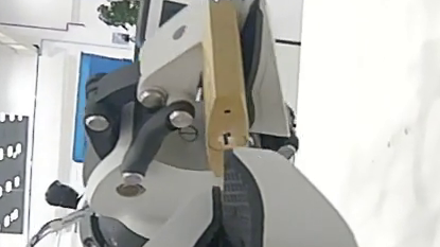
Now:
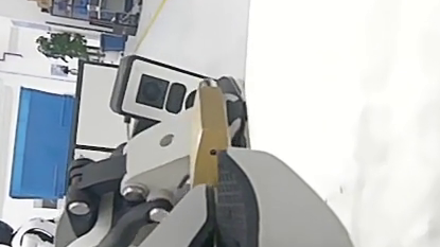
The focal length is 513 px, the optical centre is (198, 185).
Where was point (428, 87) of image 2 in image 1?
out of view
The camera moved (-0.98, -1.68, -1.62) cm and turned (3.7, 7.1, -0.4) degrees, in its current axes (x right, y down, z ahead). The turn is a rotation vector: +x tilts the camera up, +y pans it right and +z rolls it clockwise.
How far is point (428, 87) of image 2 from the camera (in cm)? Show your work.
In image 1: out of view, so can't triangulate
Depth by eye ~ 26.6 cm
